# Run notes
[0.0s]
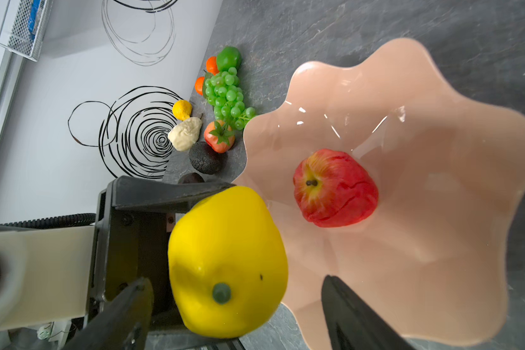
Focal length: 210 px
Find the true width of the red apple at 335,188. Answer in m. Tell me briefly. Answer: 0.068 metres, roughly.
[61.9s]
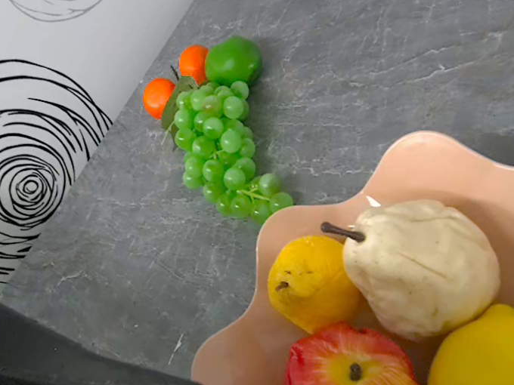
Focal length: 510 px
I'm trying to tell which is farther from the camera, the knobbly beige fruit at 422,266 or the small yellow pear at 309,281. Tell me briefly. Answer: The small yellow pear is further.
